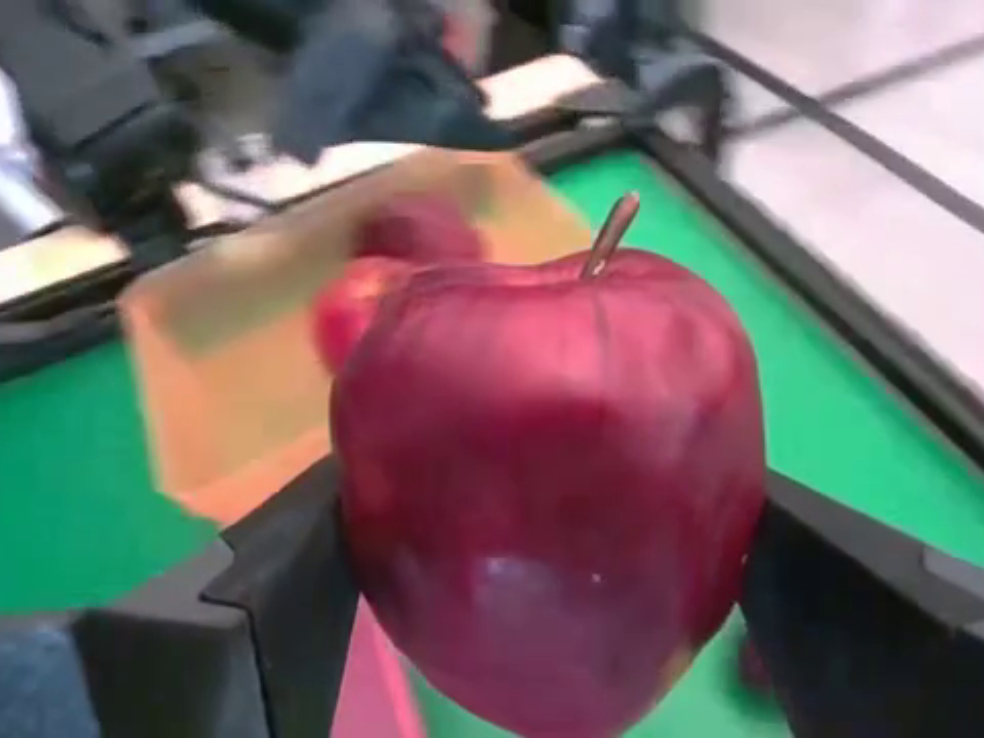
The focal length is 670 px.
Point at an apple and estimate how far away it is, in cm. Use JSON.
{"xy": [544, 482], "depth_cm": 7.5}
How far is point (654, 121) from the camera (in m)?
0.517
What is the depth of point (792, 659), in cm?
8.5
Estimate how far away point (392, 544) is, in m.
0.083
